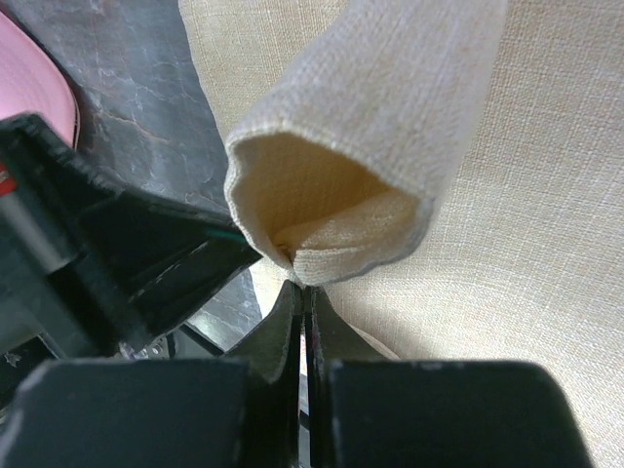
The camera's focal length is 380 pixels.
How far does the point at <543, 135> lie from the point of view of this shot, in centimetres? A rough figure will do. Depth: 11 cm.
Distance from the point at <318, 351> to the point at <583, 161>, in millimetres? 97 mm or so.
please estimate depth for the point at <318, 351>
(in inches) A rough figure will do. Looks like 3 in.
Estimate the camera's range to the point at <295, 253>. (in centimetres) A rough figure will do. Its depth is about 12 cm.
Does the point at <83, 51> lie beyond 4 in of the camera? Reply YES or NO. YES
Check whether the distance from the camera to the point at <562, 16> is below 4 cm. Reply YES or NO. NO
